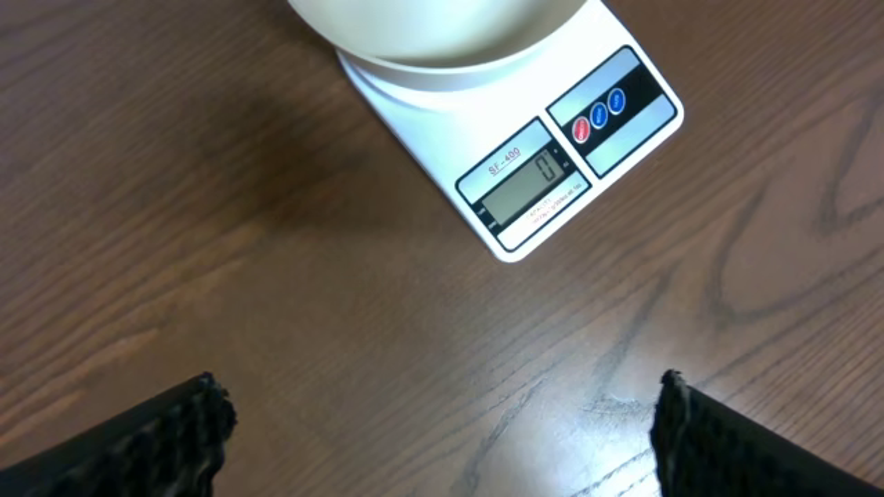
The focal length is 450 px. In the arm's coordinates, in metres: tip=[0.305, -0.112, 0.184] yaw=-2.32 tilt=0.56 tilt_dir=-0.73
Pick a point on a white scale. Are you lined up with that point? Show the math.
White scale: at (522, 142)
Where the gripper would land: (447, 332)
Error right in the image ≈ 0.046 m
Error up in the image ≈ 0.118 m
Image right, in the arm's axes = (cos(yaw), sin(yaw)) = (cos(-2.32), sin(-2.32)) = (-0.681, -0.732)
Image up, in the arm's axes = (-sin(yaw), cos(yaw)) = (0.732, -0.681)
Move = error right × image right + error up × image up = 0.046 × (-0.681, -0.732) + 0.118 × (0.732, -0.681) = (0.055, -0.114) m
Target = tip + move = (0.305, -0.112) + (0.055, -0.114) = (0.360, -0.226) m
Length of the move = √(0.055² + (-0.114)²) = 0.127 m
Lined up (within 0.02 m)? 0.127 ≥ 0.02, so no
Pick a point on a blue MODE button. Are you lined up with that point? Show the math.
Blue MODE button: at (615, 97)
Where the gripper would land: (447, 332)
Error right in the image ≈ 0.104 m
Error up in the image ≈ 0.148 m
Image right, in the arm's axes = (cos(yaw), sin(yaw)) = (cos(-2.32), sin(-2.32)) = (-0.681, -0.732)
Image up, in the arm's axes = (-sin(yaw), cos(yaw)) = (0.732, -0.681)
Move = error right × image right + error up × image up = 0.104 × (-0.681, -0.732) + 0.148 × (0.732, -0.681) = (0.038, -0.177) m
Target = tip + move = (0.305, -0.112) + (0.038, -0.177) = (0.343, -0.289) m
Length of the move = √(0.038² + (-0.177)²) = 0.181 m
Lined up (within 0.02 m)? 0.181 ≥ 0.02, so no
